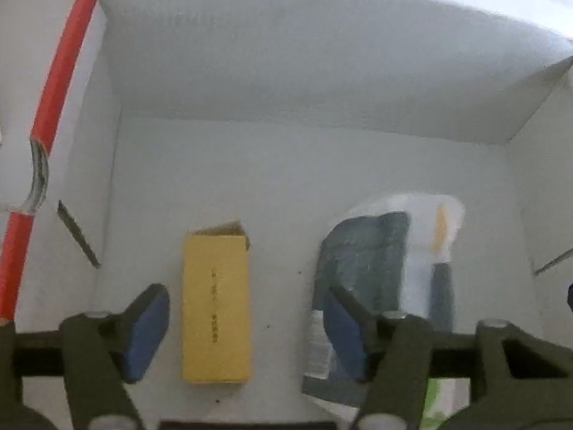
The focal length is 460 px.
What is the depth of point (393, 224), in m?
0.203
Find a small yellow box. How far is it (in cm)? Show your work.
Position in the image: (216, 339)
Endpoints: (182, 305), (249, 304)
Size in pixels = √((249 − 182)² + (305 − 304)²) = 67 px
Actual size ≈ 3.0 cm
Depth = focal length × actual size ÷ size in pixels = 460 × 3.0 ÷ 67 = 20.6 cm
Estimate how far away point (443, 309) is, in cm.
18.1
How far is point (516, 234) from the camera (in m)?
0.265
